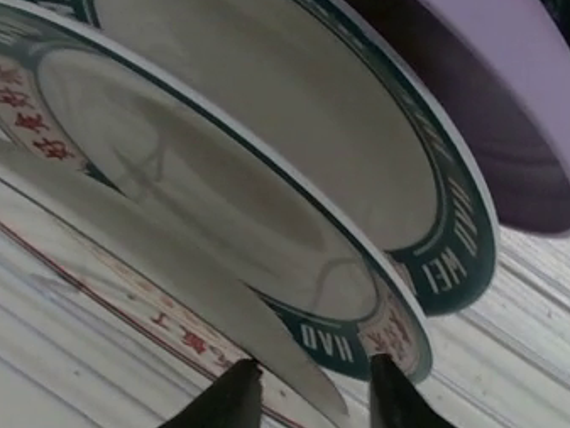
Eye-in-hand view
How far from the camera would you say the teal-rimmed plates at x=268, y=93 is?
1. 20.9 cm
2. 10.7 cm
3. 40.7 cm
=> 1
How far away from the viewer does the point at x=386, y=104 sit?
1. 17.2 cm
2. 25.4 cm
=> 1
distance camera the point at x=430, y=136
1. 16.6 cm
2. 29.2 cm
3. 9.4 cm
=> 1
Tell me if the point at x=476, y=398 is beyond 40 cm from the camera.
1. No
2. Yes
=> 1
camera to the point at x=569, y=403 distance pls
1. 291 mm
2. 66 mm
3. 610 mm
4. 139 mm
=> 1
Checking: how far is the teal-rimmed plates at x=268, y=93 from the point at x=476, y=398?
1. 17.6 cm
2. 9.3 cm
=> 1
